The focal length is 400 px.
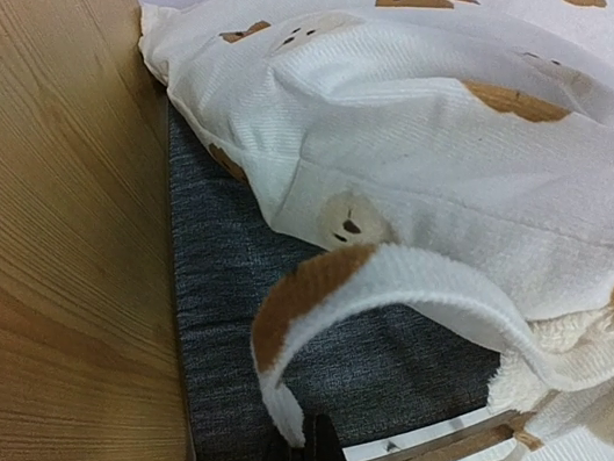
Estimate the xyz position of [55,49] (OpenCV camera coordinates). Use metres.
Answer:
(-0.115, -0.082, 0.142)

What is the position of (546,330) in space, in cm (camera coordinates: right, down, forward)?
(4.4, 1.8, 6.2)

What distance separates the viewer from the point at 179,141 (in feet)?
0.947

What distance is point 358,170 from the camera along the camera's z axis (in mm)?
102

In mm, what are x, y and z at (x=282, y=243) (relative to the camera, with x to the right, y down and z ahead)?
(-16, 8, 254)

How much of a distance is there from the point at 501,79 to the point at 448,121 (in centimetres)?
2.5

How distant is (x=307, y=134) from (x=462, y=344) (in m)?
0.168

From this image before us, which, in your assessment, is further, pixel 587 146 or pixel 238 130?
pixel 238 130

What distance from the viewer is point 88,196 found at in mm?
160

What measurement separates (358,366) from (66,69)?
0.220 m

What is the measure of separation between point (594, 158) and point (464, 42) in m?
0.055

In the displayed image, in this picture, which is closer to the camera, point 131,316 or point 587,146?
point 587,146

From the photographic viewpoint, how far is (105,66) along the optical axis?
20.0 cm

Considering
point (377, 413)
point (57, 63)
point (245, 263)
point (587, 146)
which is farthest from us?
point (245, 263)

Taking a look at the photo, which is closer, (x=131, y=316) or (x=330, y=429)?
(x=330, y=429)

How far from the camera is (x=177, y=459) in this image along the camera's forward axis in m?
0.172

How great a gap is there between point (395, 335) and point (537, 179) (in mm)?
171

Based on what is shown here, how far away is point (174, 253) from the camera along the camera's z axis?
0.245 metres

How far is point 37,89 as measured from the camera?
4.98 inches

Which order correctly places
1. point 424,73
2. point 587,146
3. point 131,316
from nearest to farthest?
point 587,146, point 424,73, point 131,316

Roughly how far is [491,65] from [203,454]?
0.219 metres

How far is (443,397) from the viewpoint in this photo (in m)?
0.202

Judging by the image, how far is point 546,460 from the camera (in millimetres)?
225
